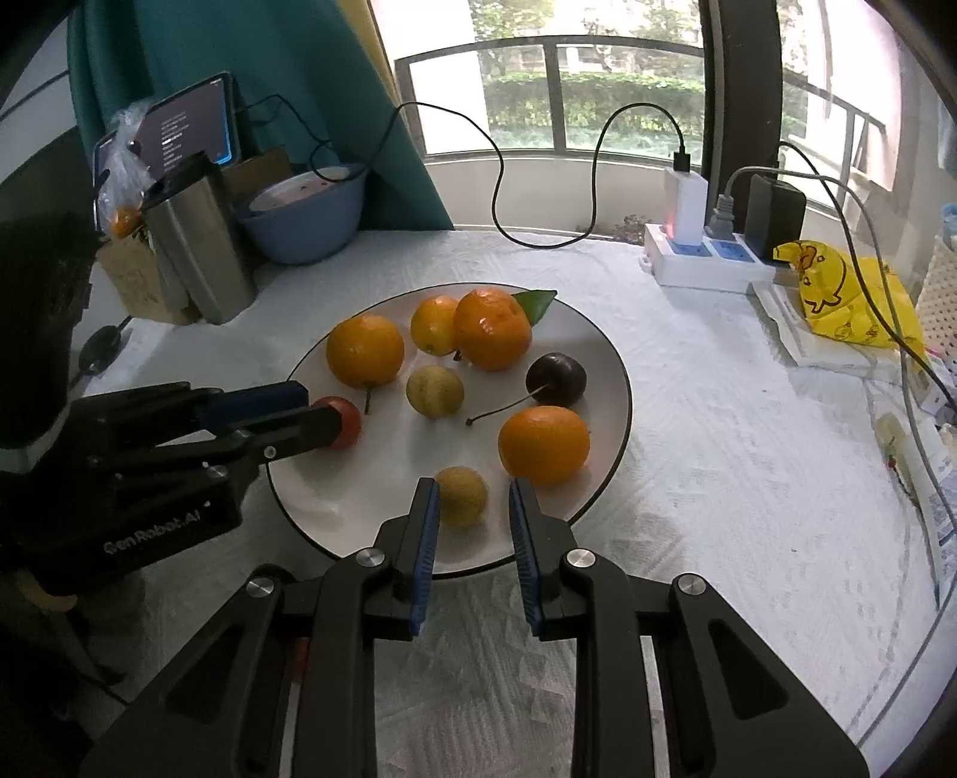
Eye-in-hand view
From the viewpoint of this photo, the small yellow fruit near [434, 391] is 174 mm away.
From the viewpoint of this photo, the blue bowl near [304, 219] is 303 mm away.
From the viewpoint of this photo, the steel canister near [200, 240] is 244 mm away.
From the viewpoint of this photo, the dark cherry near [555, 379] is 167 mm away.
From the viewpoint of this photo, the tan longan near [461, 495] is 118 mm away.
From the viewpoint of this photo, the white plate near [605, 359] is 170 mm away.
